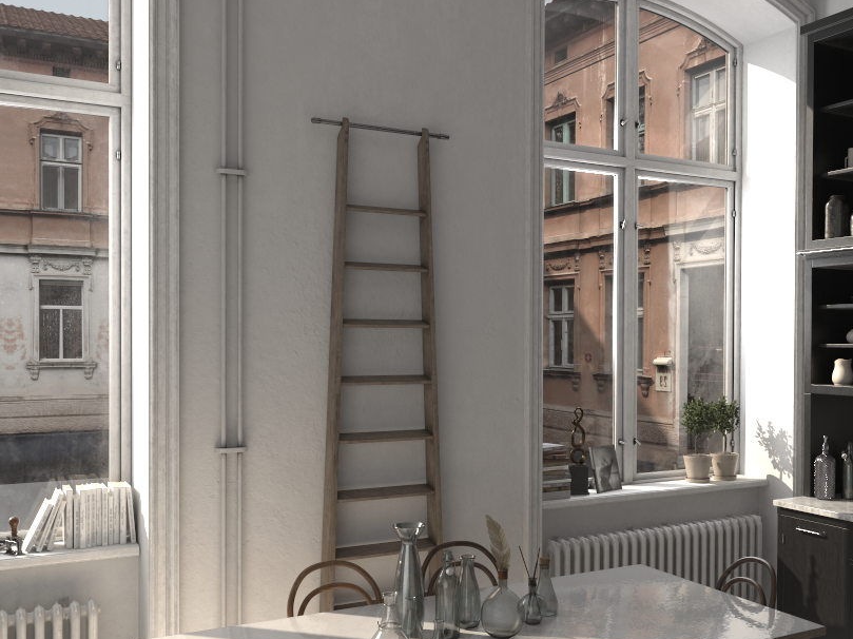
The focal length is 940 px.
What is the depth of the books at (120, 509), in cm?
404.8
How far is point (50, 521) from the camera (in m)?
3.85
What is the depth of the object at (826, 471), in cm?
516.1
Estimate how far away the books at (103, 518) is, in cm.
401.0
